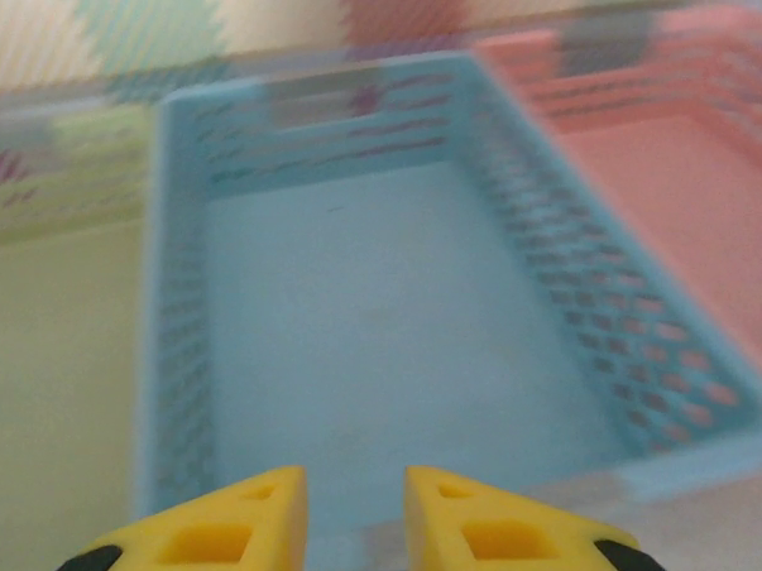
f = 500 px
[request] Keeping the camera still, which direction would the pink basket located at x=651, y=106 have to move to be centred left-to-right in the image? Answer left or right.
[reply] Left.
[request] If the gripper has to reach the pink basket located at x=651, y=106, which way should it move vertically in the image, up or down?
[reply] Up.
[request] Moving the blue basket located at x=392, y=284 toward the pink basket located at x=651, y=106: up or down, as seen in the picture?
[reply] Up.
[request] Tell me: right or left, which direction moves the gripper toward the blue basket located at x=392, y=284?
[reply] Right.
